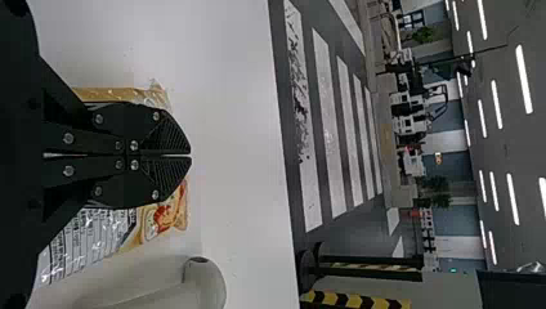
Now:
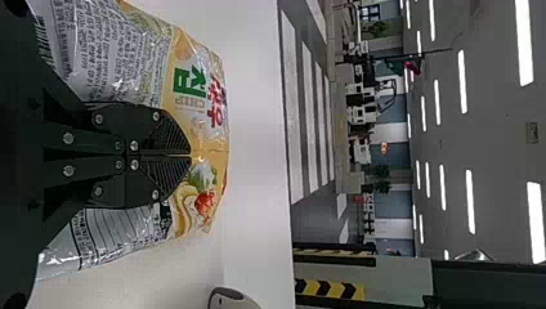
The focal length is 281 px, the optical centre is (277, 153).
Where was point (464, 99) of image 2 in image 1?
[527, 98]
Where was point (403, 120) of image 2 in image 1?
[460, 127]
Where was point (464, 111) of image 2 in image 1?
[528, 111]
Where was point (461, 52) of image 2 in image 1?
[519, 47]
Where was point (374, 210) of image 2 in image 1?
[433, 226]
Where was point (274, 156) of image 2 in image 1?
[266, 156]
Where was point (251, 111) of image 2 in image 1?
[236, 115]
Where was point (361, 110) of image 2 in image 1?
[408, 119]
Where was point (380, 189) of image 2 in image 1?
[439, 204]
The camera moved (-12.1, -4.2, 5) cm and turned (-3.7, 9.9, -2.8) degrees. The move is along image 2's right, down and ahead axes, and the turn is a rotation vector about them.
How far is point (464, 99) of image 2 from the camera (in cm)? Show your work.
Same point in image 1: (527, 98)
Lens distortion: small
Corrected for the turn = (527, 98) rotated by (3.7, -9.9, 2.8) degrees = (456, 97)
Disparity in x = 456 - 464 = -8 px, too small to triangulate
Depth by eye ≈ 547.0 cm
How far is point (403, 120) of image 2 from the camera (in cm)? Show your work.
Same point in image 1: (460, 127)
Lens distortion: small
Corrected for the turn = (460, 127) rotated by (3.7, -9.9, 2.8) degrees = (400, 119)
Disparity in x = 400 - 403 = -3 px, too small to triangulate
Depth by eye ≈ 1286.5 cm
